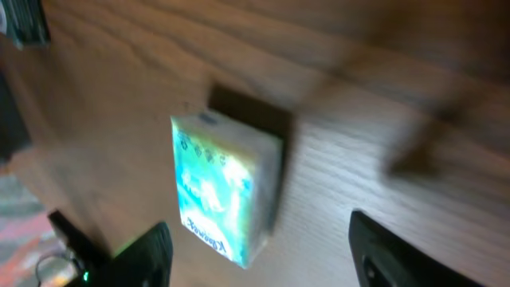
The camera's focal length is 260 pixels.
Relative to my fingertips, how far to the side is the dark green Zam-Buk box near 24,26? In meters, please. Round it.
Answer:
0.19 meters to the left
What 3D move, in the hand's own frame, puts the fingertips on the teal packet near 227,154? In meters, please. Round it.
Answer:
0.01 meters to the left; 0.02 meters up; 0.03 meters forward
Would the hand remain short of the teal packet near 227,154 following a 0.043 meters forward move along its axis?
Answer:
No
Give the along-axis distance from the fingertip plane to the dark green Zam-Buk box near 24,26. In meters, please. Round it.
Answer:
0.16 meters
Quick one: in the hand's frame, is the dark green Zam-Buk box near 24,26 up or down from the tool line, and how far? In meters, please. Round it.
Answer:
0.07 meters up
